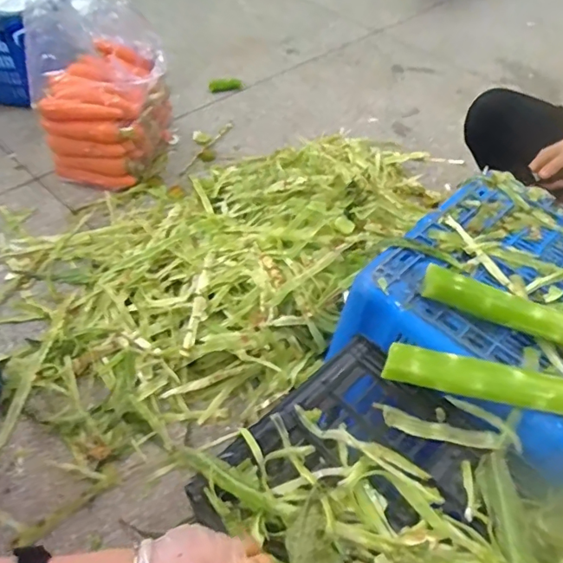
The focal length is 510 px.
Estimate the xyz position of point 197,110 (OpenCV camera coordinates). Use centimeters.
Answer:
(-24.9, -50.4, 151.4)

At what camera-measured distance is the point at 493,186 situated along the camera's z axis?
816 mm

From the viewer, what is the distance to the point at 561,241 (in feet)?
2.462

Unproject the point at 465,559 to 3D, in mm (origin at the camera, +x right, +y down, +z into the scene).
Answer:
(180, 272, 483)

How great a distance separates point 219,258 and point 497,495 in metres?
0.701

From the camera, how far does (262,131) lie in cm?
150.4

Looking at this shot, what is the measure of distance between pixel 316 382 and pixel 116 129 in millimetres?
879

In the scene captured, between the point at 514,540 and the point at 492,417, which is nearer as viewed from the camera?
the point at 514,540

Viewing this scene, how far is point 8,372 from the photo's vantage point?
948 millimetres

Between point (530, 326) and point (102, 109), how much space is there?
101.2 centimetres

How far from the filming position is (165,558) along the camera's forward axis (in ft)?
1.320

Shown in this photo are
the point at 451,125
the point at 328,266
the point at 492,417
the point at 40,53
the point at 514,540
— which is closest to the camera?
the point at 514,540

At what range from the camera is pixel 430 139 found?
1.504m

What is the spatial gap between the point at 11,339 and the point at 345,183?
751 millimetres

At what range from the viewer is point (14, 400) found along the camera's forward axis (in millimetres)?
899

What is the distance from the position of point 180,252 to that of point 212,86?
71.4 centimetres

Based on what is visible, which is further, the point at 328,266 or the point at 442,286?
the point at 328,266

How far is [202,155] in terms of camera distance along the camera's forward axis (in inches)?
55.20

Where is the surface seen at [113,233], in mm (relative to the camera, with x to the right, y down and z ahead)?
(-390, -111, 1185)

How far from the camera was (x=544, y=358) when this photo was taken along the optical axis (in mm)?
612

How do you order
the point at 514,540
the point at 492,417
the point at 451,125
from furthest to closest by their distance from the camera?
the point at 451,125
the point at 492,417
the point at 514,540

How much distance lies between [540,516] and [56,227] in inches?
43.60

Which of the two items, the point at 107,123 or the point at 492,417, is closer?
the point at 492,417
